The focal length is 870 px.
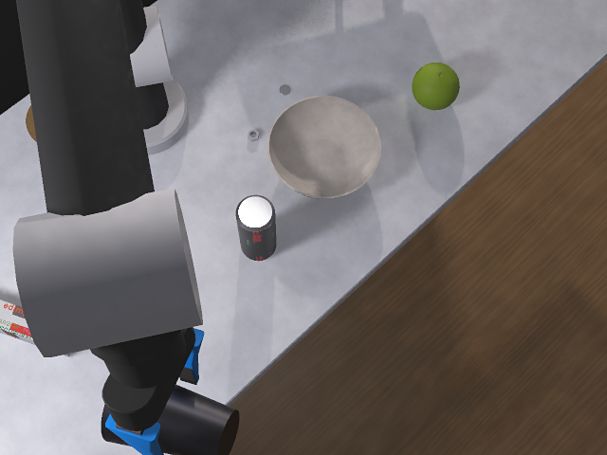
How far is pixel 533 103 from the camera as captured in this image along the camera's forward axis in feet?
4.544

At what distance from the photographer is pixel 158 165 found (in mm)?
1338

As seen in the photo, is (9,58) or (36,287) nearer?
(36,287)

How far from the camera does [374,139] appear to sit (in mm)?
1311

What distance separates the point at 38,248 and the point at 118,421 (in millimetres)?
201

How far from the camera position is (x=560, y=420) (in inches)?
74.87

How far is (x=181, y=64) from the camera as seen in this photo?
1399mm

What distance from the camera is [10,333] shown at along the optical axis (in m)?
1.205

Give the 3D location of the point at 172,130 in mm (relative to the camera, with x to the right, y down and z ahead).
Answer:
(-198, -147, 1320)

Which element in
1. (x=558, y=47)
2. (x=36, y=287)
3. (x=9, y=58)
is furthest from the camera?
(x=9, y=58)

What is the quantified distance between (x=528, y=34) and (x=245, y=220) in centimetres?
60.9

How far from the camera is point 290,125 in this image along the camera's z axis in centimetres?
133.4

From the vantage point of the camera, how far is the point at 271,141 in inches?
51.31

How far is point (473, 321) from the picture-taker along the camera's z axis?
77.84 inches

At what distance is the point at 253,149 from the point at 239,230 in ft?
0.644

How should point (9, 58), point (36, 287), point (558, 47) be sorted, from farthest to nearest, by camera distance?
point (9, 58), point (558, 47), point (36, 287)

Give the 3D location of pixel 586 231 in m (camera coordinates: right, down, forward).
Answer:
(0.677, 0.010, 2.058)

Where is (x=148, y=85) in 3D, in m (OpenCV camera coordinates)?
(-0.216, -0.197, 1.218)

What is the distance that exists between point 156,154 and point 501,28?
0.601 m

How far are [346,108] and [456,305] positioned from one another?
31.74 inches

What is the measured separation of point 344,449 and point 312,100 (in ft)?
2.867

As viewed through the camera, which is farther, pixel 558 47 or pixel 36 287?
pixel 558 47
